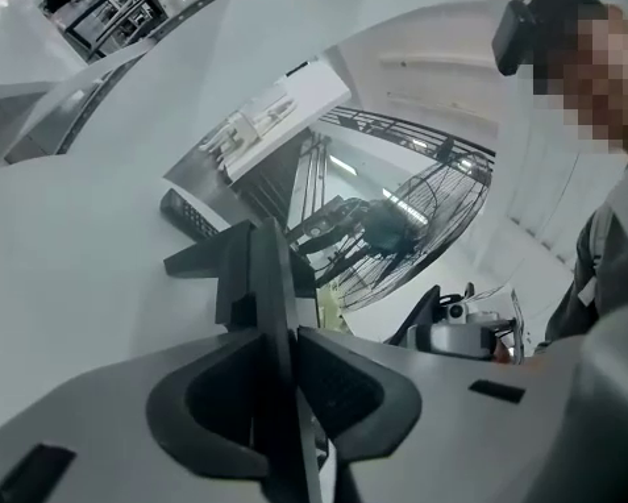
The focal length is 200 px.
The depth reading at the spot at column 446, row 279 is 3074 mm.
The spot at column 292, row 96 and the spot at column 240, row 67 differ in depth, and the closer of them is the spot at column 240, row 67.
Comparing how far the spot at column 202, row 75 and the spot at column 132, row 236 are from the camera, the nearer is the spot at column 132, row 236.
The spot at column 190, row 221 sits 192 mm from the camera.
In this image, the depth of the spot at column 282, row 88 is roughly 2739 mm.
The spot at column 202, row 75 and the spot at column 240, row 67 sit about 80 mm from each other.
